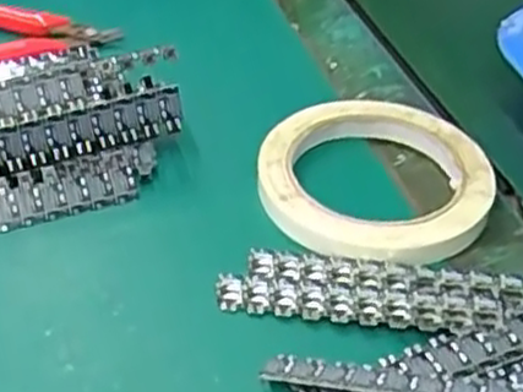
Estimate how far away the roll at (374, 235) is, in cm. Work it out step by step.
Opposite edges: (256, 167), (497, 192)
Physical size ≈ 11.1 cm
Size in pixels = √((497 − 256)² + (192 − 167)²) = 242 px
Focal length ≈ 860 px
Distance = focal length × physical size ÷ size in pixels = 860 × 11.1 ÷ 242 = 39.4 cm
